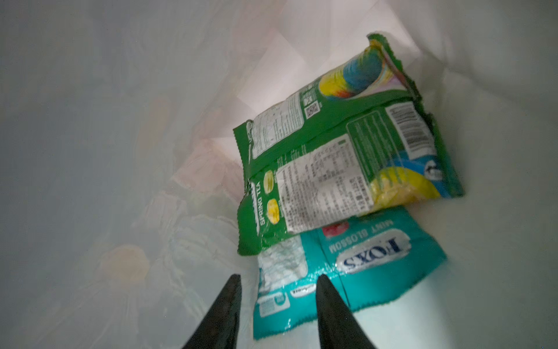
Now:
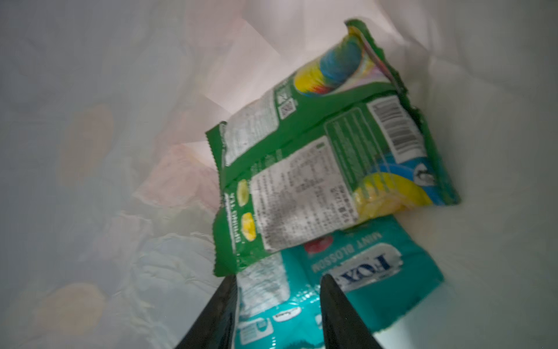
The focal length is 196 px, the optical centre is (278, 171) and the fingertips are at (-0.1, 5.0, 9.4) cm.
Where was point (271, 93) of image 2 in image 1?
[296, 96]
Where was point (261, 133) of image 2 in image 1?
[287, 130]
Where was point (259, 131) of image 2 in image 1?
[286, 129]
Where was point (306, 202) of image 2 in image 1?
[327, 190]
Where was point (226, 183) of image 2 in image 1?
[252, 174]
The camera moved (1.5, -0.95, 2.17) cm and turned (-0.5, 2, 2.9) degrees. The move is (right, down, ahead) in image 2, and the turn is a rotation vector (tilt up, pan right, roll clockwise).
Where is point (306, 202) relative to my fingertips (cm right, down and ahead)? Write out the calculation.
In image 1: (327, 190)
Lens distortion: small
Without the rotation = (327, 190) rotated by (0.5, -2, -2.9) degrees = (321, 186)
Disparity in y = 186 − 202 = -16 px
Pixels from centre = 186 − 171 = 15 px
Depth = (focal length × move down − pixels from centre × move ahead) / disparity = (196 × (-0.95) − 15 × 2.17) / (-16) = (-186.2 − 32.55) / (-16) = -218.75 / (-16) = 13.7 cm
Right of the camera ≈ 2.0 cm
Down from the camera ≈ 2.0 cm
Offset = (right, down, depth) − fingertips = (2.0, 2.0, 13.7) − (-0.1, 5.0, 9.4) = (2.1, -3.0, 4.3) cm
Would the fingertips close on that exact spot? no
